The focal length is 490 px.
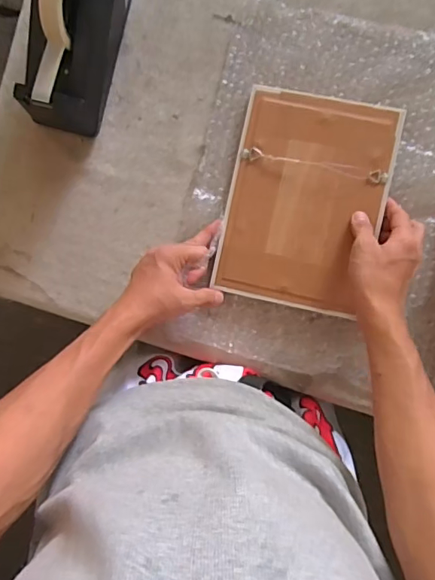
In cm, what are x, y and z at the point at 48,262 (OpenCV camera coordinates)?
(-19.7, -3.3, 55.8)

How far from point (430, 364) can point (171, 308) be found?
295 mm

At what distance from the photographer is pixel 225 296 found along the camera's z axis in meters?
0.556

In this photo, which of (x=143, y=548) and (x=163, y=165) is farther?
(x=163, y=165)

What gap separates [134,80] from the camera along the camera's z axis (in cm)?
54.4

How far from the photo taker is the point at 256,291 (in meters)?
0.543

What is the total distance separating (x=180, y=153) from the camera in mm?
554

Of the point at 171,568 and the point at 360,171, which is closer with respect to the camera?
the point at 171,568

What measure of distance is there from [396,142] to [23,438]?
458mm

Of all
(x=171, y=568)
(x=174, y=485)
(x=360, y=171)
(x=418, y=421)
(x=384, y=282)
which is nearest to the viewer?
(x=171, y=568)

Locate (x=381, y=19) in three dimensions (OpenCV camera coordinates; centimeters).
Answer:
(17.9, -29.7, 52.7)

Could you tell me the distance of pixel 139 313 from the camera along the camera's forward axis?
0.472 m

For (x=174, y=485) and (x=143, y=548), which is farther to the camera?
(x=174, y=485)

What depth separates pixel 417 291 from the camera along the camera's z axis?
0.541 m

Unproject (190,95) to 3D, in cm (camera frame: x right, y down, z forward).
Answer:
(-3.1, -22.2, 54.4)

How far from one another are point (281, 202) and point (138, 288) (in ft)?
0.600

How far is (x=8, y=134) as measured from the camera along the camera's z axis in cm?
55.5

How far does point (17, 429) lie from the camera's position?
365 mm

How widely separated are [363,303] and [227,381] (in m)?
0.151

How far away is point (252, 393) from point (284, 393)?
109mm

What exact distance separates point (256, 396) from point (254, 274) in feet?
0.443

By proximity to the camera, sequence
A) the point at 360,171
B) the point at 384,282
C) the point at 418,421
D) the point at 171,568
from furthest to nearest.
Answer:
the point at 360,171 → the point at 384,282 → the point at 418,421 → the point at 171,568

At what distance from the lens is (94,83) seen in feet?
1.664
